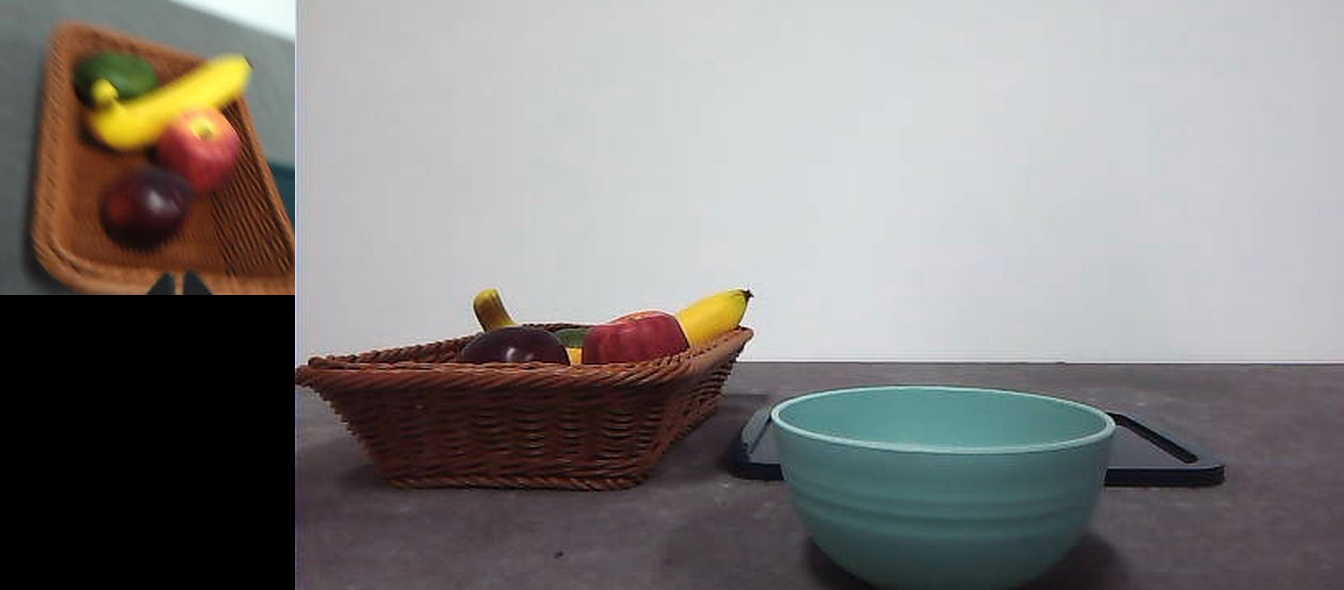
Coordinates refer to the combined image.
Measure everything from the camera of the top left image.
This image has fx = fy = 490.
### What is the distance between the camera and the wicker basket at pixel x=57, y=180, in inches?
12.8 inches

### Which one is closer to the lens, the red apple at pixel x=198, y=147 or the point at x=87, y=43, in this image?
The red apple at pixel x=198, y=147

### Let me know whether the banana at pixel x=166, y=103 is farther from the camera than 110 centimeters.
No

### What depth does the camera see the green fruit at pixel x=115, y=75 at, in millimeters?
450 millimeters

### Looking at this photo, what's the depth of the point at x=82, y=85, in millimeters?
458 millimeters

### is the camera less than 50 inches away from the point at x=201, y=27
Yes

